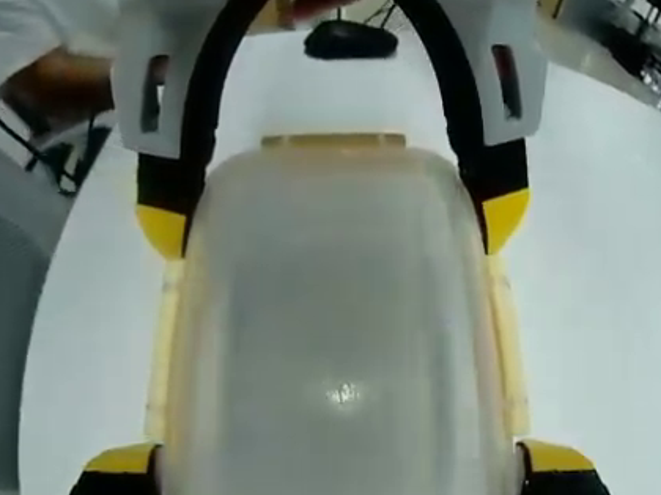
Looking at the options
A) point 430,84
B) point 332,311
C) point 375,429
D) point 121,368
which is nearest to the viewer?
point 375,429

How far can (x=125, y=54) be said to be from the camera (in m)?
0.07

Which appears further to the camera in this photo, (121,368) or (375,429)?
(121,368)

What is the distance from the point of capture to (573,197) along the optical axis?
8.63 inches

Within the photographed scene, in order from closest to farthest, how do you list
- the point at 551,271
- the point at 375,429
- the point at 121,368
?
the point at 375,429
the point at 121,368
the point at 551,271

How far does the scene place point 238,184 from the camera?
134 mm

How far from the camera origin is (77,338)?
6.53 inches

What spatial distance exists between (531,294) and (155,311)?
22.6 cm

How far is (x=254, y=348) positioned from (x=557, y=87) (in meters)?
0.46

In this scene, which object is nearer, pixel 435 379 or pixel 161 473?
pixel 161 473

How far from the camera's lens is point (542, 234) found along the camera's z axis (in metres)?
0.20

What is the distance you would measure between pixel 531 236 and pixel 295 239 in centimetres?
16.6

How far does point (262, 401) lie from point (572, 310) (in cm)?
19.0

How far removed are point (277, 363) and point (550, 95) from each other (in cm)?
41.1

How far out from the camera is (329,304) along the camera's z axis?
115mm

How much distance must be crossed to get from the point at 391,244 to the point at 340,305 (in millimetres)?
30

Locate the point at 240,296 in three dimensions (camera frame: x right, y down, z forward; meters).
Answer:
(-0.032, 0.017, 0.116)

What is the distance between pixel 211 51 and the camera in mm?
78

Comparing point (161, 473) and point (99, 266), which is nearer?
point (161, 473)

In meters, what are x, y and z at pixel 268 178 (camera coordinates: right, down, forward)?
(-0.026, -0.029, 0.136)

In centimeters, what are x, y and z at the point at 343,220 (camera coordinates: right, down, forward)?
(0.5, -1.0, 12.8)

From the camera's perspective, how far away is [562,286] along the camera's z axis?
0.18 m

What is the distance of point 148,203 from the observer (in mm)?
113
